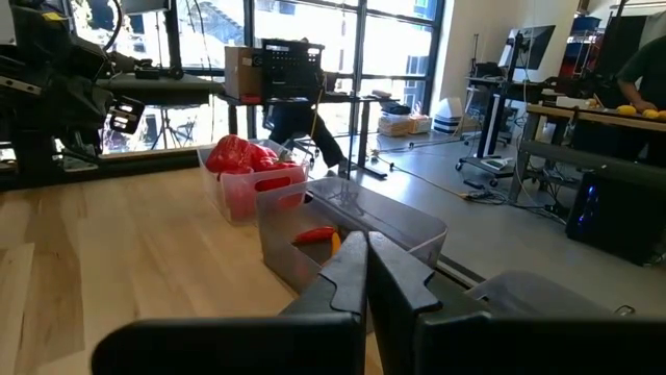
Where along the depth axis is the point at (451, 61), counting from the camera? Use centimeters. about 507 cm
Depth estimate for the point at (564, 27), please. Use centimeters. about 386 cm
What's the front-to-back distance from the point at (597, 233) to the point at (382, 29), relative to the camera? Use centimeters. about 219 cm
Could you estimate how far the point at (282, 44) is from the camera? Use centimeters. about 255 cm
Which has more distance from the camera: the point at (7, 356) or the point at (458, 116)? the point at (458, 116)
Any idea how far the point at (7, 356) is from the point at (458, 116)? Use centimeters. about 574 cm
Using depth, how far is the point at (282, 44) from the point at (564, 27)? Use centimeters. about 337 cm
